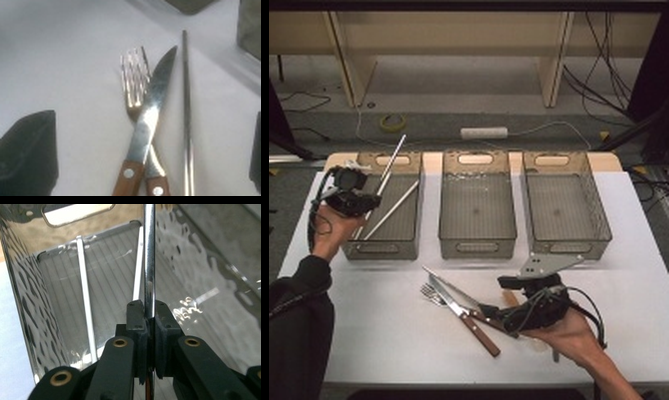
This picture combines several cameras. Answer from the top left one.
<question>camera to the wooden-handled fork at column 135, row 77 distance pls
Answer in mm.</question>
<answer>approx. 259 millimeters</answer>
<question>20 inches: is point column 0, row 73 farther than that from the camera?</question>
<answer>no</answer>
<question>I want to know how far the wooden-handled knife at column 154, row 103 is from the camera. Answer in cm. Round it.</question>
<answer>approx. 23 centimeters</answer>
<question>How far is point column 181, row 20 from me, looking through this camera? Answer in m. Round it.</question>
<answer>approx. 0.30 meters</answer>
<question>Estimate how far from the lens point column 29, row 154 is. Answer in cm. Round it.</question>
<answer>approx. 7 centimeters</answer>
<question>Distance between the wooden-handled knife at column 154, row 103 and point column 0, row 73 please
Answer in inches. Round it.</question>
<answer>approx. 6 inches</answer>
